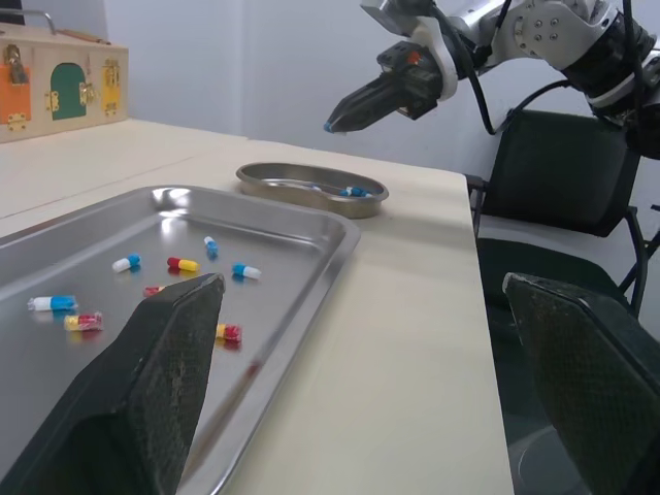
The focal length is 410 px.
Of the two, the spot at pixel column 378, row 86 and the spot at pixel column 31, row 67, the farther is the spot at pixel column 31, row 67.
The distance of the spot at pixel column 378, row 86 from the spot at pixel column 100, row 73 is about 21.6 in.
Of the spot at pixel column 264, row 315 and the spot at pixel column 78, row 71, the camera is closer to the spot at pixel column 264, row 315.
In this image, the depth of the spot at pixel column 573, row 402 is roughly 2.9 in.
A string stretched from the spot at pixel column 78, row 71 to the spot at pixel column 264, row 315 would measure 23.8 in.
